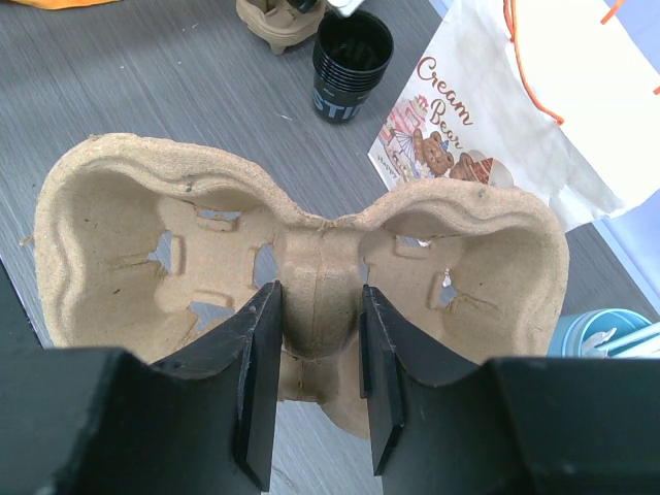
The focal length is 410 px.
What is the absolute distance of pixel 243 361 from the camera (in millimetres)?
80

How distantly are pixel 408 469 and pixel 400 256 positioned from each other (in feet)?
0.398

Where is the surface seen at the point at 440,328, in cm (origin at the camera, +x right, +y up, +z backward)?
(5.3, -3.9, -19.5)

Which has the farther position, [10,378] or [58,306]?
[58,306]

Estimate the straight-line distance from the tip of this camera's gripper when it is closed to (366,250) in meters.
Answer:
0.038

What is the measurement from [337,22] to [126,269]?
0.414 metres

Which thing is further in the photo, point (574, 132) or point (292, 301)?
point (574, 132)

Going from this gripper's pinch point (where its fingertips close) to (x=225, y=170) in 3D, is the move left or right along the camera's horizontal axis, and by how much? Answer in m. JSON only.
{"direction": "left", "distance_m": 0.032}

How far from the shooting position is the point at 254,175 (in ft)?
0.436

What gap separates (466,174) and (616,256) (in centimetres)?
35.8

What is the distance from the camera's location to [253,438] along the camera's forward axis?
82 mm

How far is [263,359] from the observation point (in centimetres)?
8.8

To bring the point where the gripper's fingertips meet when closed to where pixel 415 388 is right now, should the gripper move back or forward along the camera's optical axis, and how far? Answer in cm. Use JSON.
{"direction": "back", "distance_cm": 9.9}

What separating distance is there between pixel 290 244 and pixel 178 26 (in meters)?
0.561

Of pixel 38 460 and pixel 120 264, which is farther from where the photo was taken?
pixel 120 264

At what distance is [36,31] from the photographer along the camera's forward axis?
522mm

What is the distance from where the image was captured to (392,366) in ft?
0.254

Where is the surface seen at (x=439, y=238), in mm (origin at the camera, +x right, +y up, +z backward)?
(49, 4, -184)

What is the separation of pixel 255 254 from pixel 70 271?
0.233ft

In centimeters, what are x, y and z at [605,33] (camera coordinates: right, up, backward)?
(23.5, 18.3, -34.2)

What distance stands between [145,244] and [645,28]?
1.943 ft

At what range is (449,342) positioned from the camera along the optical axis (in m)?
0.191

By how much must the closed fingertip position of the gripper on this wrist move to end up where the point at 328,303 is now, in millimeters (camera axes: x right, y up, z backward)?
(2, -2, 8)

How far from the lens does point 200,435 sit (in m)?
0.056

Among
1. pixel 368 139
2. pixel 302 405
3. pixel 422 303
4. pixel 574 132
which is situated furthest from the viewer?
pixel 368 139

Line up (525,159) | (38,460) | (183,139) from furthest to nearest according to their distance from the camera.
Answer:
(183,139)
(525,159)
(38,460)

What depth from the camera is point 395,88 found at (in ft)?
1.979
